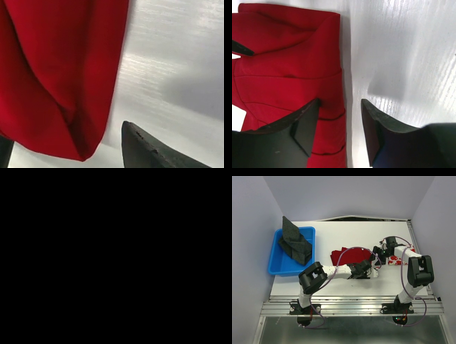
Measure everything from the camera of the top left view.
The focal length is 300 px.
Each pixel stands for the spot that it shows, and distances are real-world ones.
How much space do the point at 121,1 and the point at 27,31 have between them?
4.7 centimetres

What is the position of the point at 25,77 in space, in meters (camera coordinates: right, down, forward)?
(-0.050, -0.004, 0.169)

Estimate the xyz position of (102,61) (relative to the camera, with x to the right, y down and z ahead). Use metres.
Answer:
(-0.006, -0.012, 0.166)

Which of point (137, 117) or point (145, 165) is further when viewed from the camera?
point (137, 117)

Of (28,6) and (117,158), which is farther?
(117,158)

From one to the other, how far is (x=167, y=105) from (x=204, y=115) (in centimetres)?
1.9

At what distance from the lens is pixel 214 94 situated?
0.15m

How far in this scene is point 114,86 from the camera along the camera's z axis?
0.575 feet

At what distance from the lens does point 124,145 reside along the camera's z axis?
151mm

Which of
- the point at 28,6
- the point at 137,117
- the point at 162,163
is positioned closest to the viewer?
the point at 162,163

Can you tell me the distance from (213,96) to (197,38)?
0.097ft

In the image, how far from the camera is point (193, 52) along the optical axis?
0.464 feet

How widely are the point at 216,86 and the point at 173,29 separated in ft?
0.11

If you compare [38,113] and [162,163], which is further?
[38,113]

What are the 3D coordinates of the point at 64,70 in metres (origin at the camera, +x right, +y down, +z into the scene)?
(-0.027, -0.008, 0.166)

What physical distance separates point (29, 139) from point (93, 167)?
62mm

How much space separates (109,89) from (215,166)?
0.07 metres

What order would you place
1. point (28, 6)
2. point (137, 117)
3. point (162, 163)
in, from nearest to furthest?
point (162, 163)
point (28, 6)
point (137, 117)

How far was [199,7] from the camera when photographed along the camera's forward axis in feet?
0.43

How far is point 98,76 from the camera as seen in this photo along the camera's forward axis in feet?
0.57

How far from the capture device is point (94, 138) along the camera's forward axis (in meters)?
0.20

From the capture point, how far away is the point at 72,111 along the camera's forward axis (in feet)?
0.62

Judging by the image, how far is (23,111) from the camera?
177mm
